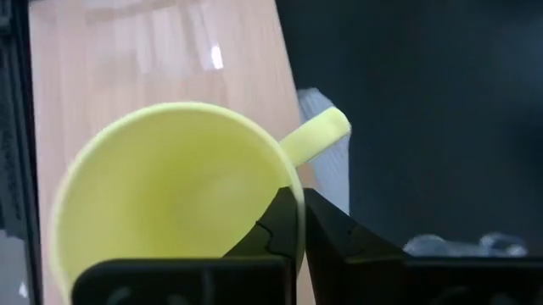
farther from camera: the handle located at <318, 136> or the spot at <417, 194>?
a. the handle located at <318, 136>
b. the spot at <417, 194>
b. the spot at <417, 194>
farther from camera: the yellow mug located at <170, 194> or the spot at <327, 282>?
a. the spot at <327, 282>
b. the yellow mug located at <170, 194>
b. the yellow mug located at <170, 194>
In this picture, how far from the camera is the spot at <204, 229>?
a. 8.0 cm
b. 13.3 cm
b. 13.3 cm
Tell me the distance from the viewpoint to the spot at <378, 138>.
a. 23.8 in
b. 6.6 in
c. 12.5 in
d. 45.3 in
c. 12.5 in
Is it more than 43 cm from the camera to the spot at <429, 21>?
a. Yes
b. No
b. No
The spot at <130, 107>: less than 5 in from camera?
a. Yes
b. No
b. No
